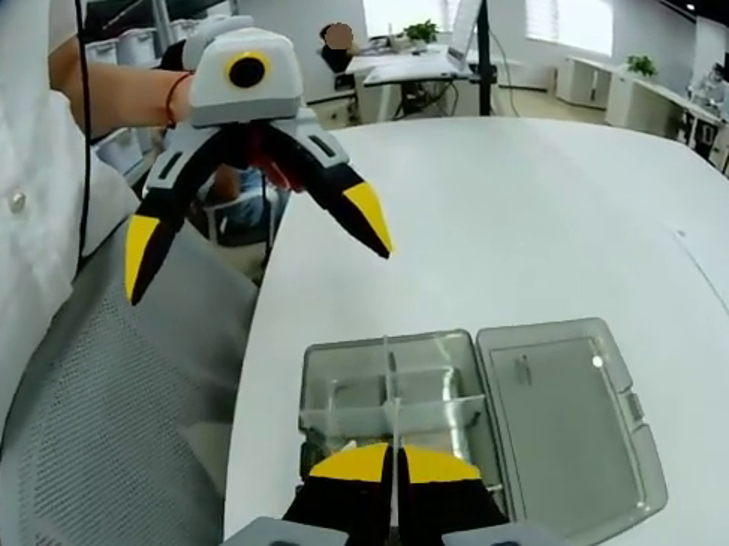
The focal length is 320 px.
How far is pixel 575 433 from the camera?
0.15 metres

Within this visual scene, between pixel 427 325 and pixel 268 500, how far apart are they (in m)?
0.19

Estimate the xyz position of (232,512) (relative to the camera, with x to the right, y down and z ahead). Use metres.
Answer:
(-0.105, 0.173, 0.171)

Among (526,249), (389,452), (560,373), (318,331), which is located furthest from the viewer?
(526,249)

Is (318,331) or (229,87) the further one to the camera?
(318,331)

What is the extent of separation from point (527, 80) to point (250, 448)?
5351 mm

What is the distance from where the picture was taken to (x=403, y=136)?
601 mm

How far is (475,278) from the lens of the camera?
295 millimetres

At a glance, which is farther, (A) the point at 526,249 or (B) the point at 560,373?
(A) the point at 526,249

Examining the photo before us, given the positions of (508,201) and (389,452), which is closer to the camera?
(389,452)

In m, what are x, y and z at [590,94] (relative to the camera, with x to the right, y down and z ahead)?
(3.070, -2.666, 3.117)

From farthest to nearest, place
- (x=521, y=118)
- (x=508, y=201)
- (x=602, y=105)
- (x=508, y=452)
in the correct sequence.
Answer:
(x=602, y=105), (x=521, y=118), (x=508, y=201), (x=508, y=452)

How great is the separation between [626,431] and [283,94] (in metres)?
0.33

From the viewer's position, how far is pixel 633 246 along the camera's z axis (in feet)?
0.96

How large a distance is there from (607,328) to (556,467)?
4.68 inches

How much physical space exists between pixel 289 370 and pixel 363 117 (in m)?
2.84

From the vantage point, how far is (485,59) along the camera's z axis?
0.71 meters

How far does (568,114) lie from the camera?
294.6cm

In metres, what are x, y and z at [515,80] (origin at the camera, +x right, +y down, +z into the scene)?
(2.189, -3.040, 3.797)

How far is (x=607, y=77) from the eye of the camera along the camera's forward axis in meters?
2.81

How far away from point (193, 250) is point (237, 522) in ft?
0.81

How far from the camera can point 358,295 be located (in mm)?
306

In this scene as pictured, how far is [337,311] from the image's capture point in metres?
0.29
